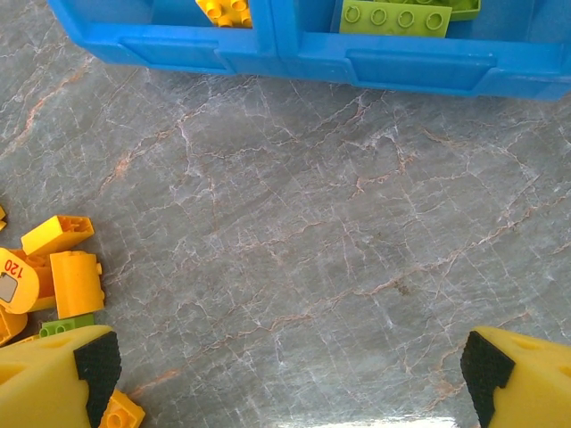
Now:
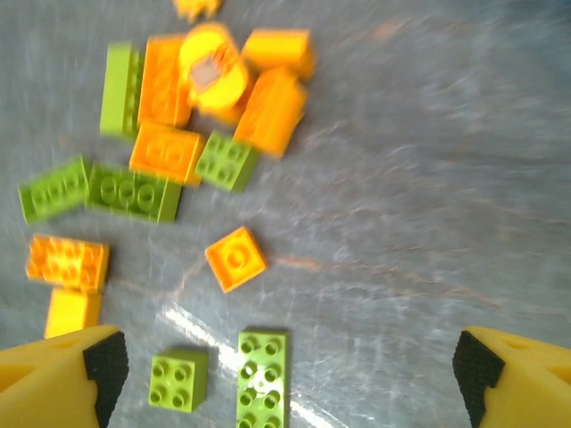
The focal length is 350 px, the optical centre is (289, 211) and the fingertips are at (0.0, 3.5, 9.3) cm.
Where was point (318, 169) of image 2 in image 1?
[137, 296]
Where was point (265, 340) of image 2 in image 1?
out of view
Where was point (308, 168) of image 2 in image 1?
[129, 300]
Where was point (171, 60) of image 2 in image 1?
out of view
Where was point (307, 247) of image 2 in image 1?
[163, 360]
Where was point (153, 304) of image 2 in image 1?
out of view
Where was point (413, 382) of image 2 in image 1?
[291, 414]
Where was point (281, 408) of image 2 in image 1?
out of view
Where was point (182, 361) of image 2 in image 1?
out of view
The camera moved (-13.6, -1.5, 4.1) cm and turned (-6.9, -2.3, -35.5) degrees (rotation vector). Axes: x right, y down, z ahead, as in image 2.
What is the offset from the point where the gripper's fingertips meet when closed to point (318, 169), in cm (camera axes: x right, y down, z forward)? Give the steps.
Same point in image 1: (137, 296)
Lens distortion: small
Without the rotation = (137, 296) rotated by (6.9, 2.3, 35.5) degrees = (145, 157)
Parallax in x = 145 − 318 = -173 px
Pixels from centre = 145 − 289 = -144 px
Depth = (focal length × move right − pixels from centre × move ahead) ÷ parallax = (350 × (-13.6) − (-144) × 4.1) ÷ (-173) = (-4760 − (-590.4)) ÷ (-173) = -4169.6 ÷ (-173) = 24.1 cm
Right of the camera = (x − centre x) × depth ÷ focal length = (318 − 289) × 24.1 ÷ 350 = 2.0 cm
Down from the camera = (y − centre y) × depth ÷ focal length = (169 − 211) × 24.1 ÷ 350 = -2.9 cm
From the fingertips = (right, down, depth) − fingertips = (2.0, -2.9, 24.1) − (0.0, 3.5, 9.3) = (2.0, -6.4, 14.8) cm
Between the fingers? no
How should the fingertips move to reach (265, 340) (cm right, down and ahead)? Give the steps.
Same point in image 1: out of view, so can't triangulate
Depth by eye ≈ 22.3 cm
Right of the camera = (x − centre x) × depth ÷ focal length = (265 − 289) × 22.3 ÷ 350 = -1.5 cm
Down from the camera = (y − centre y) × depth ÷ focal length = (340 − 211) × 22.3 ÷ 350 = 8.2 cm
From the fingertips = (right, down, depth) − fingertips = (-1.5, 8.2, 22.3) − (0.0, 3.5, 9.3) = (-1.5, 4.7, 13.0) cm
Between the fingers? no
